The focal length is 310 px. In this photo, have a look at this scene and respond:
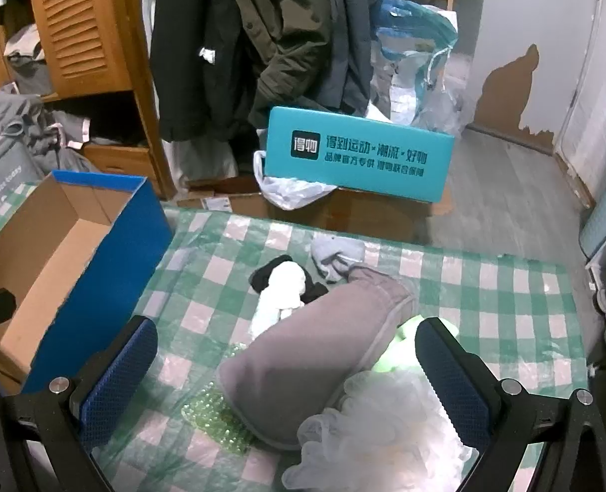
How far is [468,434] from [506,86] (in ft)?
5.588

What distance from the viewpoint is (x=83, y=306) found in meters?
0.244

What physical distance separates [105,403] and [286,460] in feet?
0.812

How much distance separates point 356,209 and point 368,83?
10.00 inches

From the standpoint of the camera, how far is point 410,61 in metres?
0.444

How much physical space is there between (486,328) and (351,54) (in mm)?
484

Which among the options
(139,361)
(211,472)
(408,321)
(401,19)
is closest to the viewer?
(139,361)

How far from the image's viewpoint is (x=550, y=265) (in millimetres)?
367

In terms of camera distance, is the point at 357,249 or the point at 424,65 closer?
the point at 357,249

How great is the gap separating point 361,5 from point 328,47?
9.6 cm

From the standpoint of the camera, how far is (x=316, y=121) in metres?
0.507

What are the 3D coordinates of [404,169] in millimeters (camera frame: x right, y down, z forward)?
(185, -137, 527)

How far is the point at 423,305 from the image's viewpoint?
360mm

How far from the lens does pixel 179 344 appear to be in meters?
0.309

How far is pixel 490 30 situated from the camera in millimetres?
970

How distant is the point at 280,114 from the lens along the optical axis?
51.1 centimetres

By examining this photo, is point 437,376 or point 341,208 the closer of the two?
point 437,376

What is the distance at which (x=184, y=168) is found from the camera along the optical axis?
32.23 inches

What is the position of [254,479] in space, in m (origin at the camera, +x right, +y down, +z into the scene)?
(-0.043, 0.224, 0.229)

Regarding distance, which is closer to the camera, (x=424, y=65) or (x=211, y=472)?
(x=211, y=472)

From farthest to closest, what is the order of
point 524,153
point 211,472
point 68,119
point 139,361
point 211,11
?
point 524,153 > point 68,119 > point 211,11 > point 211,472 > point 139,361

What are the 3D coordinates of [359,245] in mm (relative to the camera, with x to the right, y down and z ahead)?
(67, 0, 362)

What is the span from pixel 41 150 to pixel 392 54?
1.092 meters
